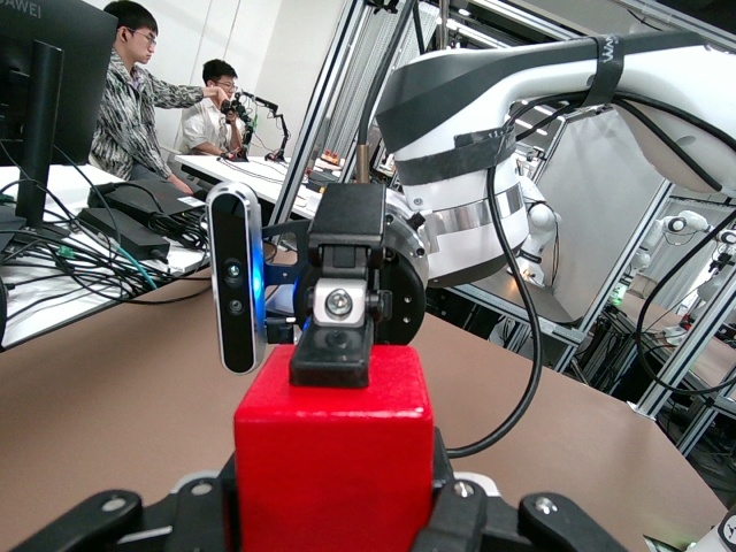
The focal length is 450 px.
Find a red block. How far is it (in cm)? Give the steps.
Pixel: (334, 462)
Edge pixels: (236, 448), (431, 448)
Apparent size = 431 − 236 = 195 px
Physical size ≈ 4.7 cm
Depth = focal length × physical size / apparent size = 450 × 4.7 / 195 = 10.8 cm
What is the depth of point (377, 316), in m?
0.144
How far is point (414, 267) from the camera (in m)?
0.294
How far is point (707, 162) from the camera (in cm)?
35.9
